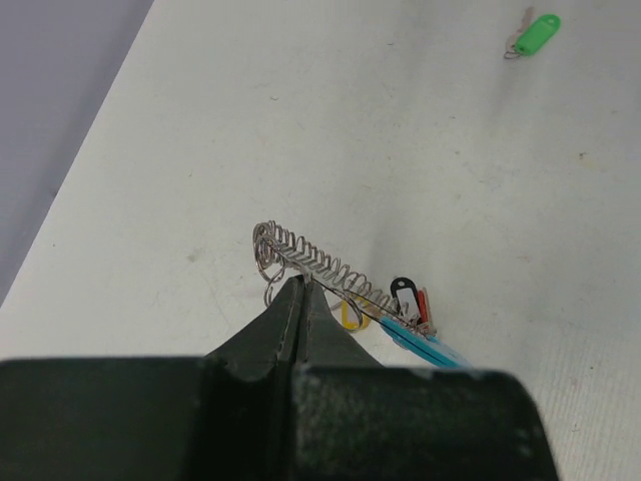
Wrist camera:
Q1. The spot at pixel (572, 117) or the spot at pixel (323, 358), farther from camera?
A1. The spot at pixel (572, 117).

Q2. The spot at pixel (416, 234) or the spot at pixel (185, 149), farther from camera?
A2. The spot at pixel (185, 149).

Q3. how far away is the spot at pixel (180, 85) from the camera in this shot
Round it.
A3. Approx. 20 inches.

